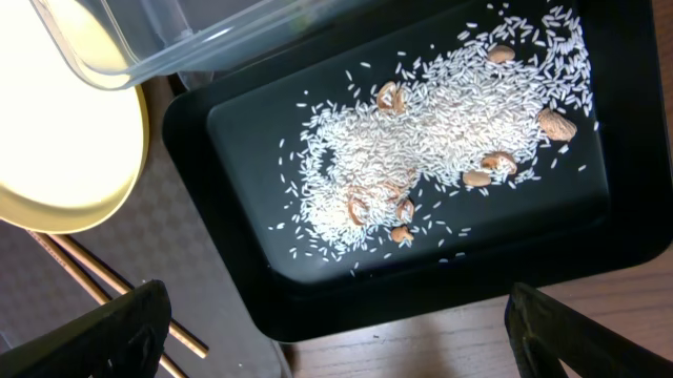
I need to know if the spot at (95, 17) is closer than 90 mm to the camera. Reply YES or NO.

NO

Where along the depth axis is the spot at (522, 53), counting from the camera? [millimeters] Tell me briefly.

Approximately 208 mm.

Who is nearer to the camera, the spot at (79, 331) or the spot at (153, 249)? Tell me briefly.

The spot at (79, 331) is nearer the lens.

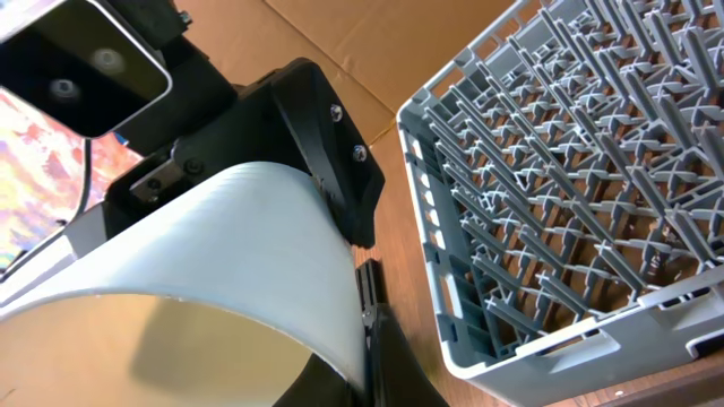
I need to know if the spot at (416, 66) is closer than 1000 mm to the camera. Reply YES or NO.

YES

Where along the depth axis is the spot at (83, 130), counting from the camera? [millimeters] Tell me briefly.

Approximately 138 mm.

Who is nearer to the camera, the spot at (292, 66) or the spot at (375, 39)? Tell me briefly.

The spot at (292, 66) is nearer the lens.

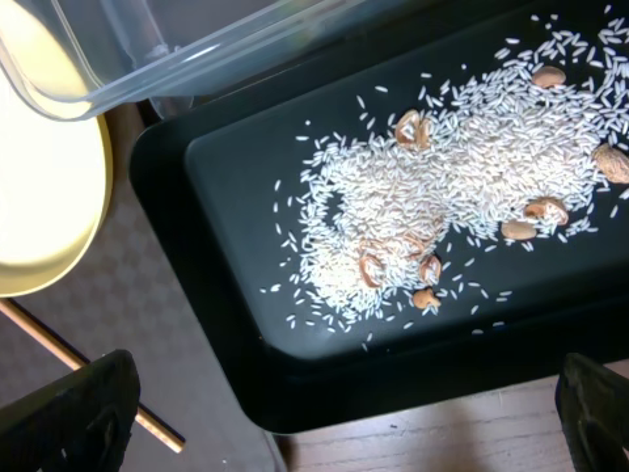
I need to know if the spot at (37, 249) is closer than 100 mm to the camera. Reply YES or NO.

NO

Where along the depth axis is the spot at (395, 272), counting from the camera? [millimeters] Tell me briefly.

Approximately 248 mm.

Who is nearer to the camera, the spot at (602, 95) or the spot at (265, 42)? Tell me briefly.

The spot at (265, 42) is nearer the lens.

